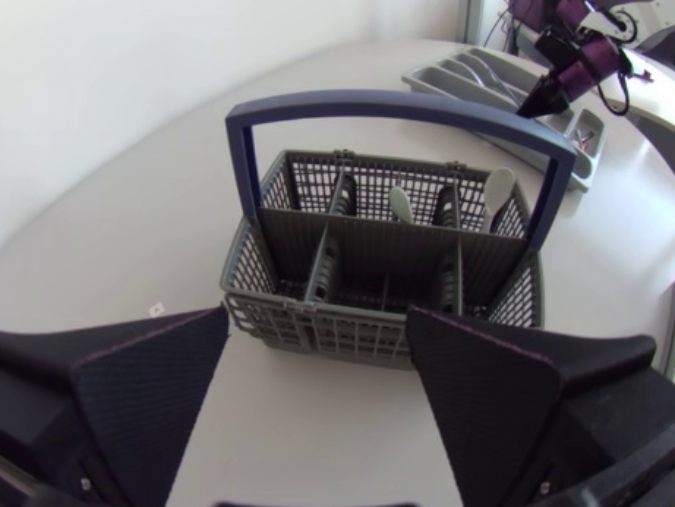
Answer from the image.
Distance of the spot at pixel (179, 78) from the lens? Answer in centimeters. No need to be exact.
~53 cm
what's the real distance the spot at pixel (273, 415) to the spot at pixel (390, 255)
Answer in centimeters. No need to be exact.
~17 cm
what is distance of the spot at pixel (295, 236) to the camera
Answer in centimeters. No need to be exact.
~27 cm
Which has the larger distance to the camera, the spot at pixel (158, 274) or the spot at pixel (390, 255)?
the spot at pixel (158, 274)
Report the depth value at the spot at pixel (107, 312). Answer in centimeters. No need to be exact.
~33 cm
How much is the distance from the spot at pixel (179, 78) to the spot at pixel (158, 274)? Answer in centimeters. No need to be exact.
~42 cm
Roughly how far is the spot at pixel (295, 236) from the spot at pixel (107, 312) in the actual scene? Answer in centimeters. No need to be exact.
~27 cm
Depth reading at the spot at pixel (274, 279)? Answer in centimeters. No need to be exact.
~30 cm
